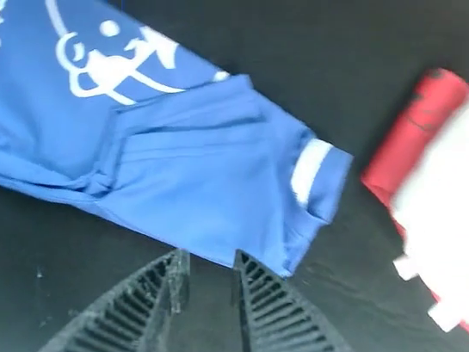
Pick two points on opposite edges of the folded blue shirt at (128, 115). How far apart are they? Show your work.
Real size ≈ 13.8 cm
Edge pixels: (93, 213), (158, 33)
Apparent size = √((158 − 93)² + (213 − 33)²) = 191 px
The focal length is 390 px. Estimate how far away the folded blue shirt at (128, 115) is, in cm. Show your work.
Depth = focal length × real size / apparent size = 390 × 13.8 / 191 = 28.2 cm
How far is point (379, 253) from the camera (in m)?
0.301
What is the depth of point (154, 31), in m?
0.280
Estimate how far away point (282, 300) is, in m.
0.107
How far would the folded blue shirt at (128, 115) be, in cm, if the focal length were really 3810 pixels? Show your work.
Depth = focal length × real size / apparent size = 3810 × 13.8 / 191 = 275.3 cm
